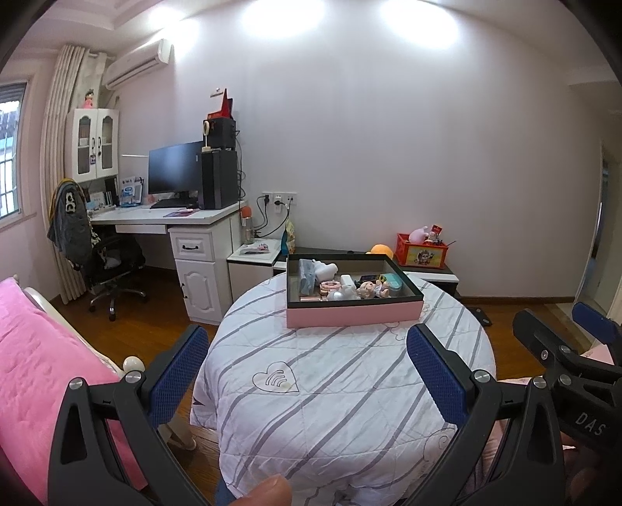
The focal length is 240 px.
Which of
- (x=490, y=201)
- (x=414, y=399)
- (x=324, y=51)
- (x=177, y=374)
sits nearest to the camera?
(x=177, y=374)

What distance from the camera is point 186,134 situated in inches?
61.81

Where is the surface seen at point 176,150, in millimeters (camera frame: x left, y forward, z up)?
(963, 1474, 792)

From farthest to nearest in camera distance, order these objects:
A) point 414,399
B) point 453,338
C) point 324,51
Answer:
point 324,51 → point 453,338 → point 414,399

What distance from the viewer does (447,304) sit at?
0.51 m

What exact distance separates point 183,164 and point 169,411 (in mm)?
1826

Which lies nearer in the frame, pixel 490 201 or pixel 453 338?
pixel 453 338

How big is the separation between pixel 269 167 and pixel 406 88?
1.15m

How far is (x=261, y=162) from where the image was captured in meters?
1.59

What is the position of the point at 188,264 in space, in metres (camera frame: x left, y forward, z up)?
(0.706, 1.329, -0.051)

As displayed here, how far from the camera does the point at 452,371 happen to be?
6.8 cm

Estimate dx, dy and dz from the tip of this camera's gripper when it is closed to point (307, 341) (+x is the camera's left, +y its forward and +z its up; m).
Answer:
(-0.004, 0.281, -0.117)

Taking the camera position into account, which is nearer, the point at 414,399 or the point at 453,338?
the point at 414,399

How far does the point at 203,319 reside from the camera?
148.8 cm

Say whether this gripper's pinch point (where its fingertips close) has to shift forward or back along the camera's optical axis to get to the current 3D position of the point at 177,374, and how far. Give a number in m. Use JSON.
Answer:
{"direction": "back", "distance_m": 0.054}

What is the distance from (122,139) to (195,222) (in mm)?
1610

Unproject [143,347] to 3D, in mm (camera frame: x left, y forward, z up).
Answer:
(1034, 1189, -582)

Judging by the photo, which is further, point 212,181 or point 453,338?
point 212,181

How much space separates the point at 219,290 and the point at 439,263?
4.753 ft

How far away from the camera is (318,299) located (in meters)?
0.53

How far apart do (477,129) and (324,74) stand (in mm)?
1197

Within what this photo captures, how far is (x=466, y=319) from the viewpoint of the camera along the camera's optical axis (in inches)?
17.55

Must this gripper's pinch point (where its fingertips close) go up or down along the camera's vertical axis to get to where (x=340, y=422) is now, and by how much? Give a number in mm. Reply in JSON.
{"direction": "down", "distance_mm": 181}

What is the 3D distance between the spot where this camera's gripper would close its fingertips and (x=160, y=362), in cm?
8.0

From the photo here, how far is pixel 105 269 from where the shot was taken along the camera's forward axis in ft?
4.26

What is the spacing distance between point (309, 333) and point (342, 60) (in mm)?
1733

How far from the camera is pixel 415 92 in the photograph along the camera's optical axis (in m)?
1.25
